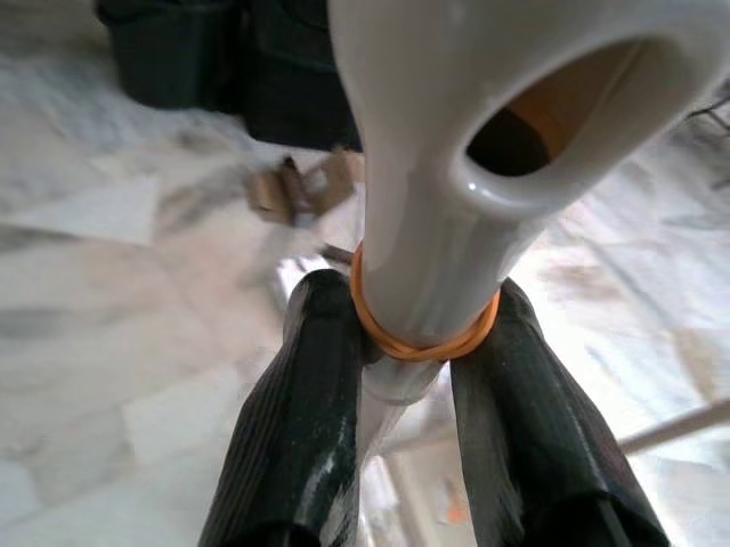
### Camera-to-spot at pixel column 170, row 358 range? Give it in cm.
80.9 centimetres from the camera.

### Does the spot at pixel column 235, row 220 appear closer to the camera than the spot at pixel column 629, row 18 in this picture?
No.

### Which is farther out, the spot at pixel column 404, row 381 or the spot at pixel column 526, row 75?
The spot at pixel column 404, row 381 is deeper.

### Let me check the distance from the spot at pixel column 434, row 90 to the spot at pixel column 629, row 18. Give it in cm.
It's about 2.5 centimetres.

### distance camera the spot at pixel column 248, row 427
Give it in cm.
6.0 centimetres or so.

### What's the range from the camera to the spot at pixel column 434, row 90? Give it in cm.
6.1 centimetres, roughly.

### Tell me how far it is between the spot at pixel column 170, row 358 and the spot at pixel column 404, row 381. Give it in cm.
Somewhere around 81.1 centimetres.

